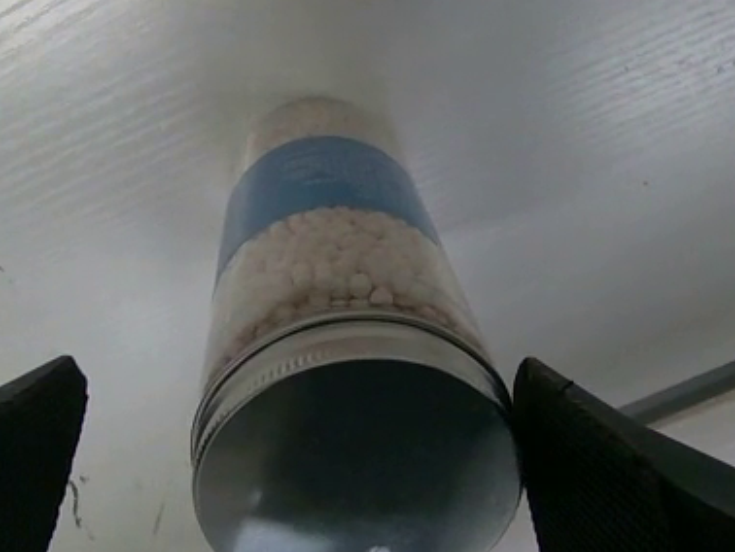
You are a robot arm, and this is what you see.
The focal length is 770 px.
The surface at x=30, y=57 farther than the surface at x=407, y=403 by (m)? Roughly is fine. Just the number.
0.11
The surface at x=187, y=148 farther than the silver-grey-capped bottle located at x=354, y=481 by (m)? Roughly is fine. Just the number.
0.12
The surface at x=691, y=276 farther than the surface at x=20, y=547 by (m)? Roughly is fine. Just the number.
0.18
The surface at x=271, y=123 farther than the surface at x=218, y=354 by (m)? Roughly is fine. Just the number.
0.10
